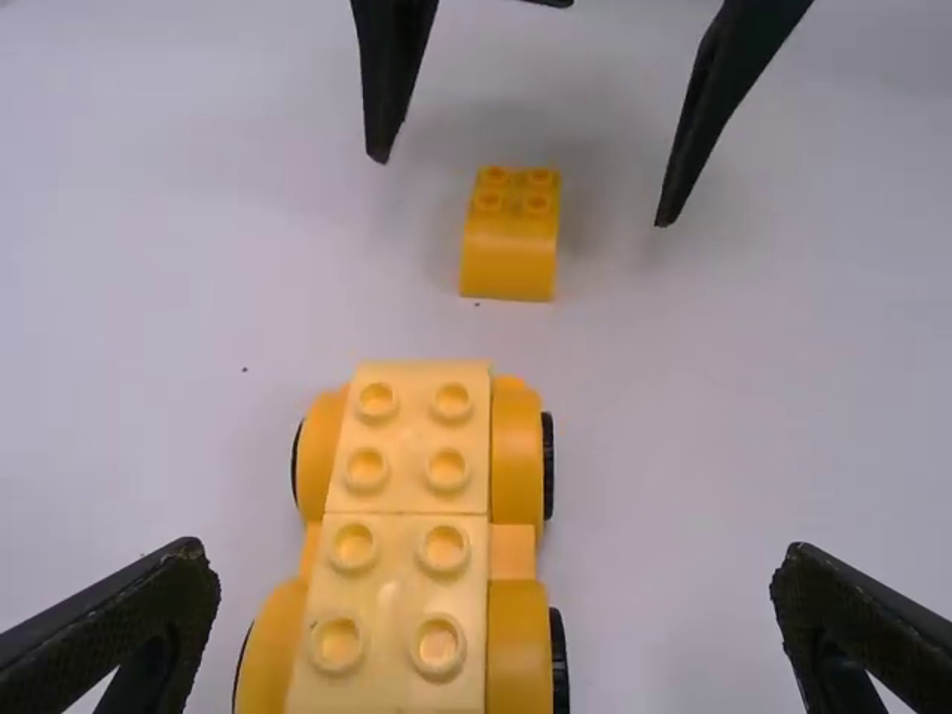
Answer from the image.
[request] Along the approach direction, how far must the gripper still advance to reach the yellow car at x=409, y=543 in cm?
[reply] About 1.2 centimetres along the axis.
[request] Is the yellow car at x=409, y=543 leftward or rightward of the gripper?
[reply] Confirmed: left.
